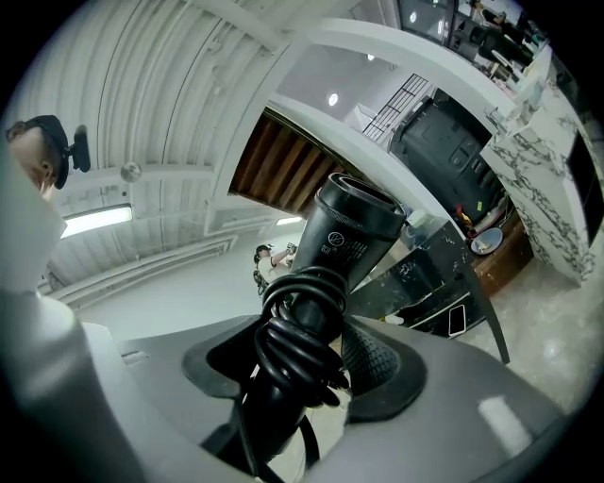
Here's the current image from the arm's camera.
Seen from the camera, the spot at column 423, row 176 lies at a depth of 89 cm.
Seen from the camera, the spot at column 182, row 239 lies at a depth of 212 cm.
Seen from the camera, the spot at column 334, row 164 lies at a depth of 230 cm.
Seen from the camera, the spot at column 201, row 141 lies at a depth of 129 cm.
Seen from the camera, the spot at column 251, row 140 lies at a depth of 171 cm.
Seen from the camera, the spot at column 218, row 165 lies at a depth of 150 cm.
